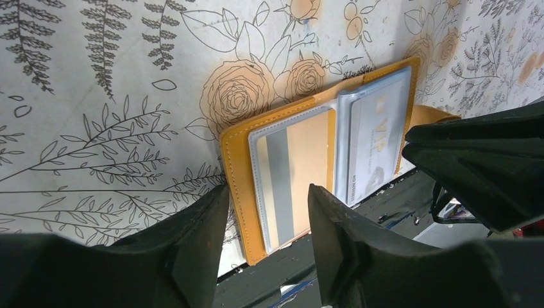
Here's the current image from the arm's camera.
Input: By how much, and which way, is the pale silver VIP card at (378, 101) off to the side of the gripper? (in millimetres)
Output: 72mm right
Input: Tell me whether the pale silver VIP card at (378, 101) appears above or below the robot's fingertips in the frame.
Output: above
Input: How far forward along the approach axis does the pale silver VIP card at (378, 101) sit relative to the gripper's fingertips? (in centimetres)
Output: 6.5cm
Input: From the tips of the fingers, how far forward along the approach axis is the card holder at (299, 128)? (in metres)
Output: 0.030m
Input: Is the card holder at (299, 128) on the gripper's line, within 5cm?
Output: yep
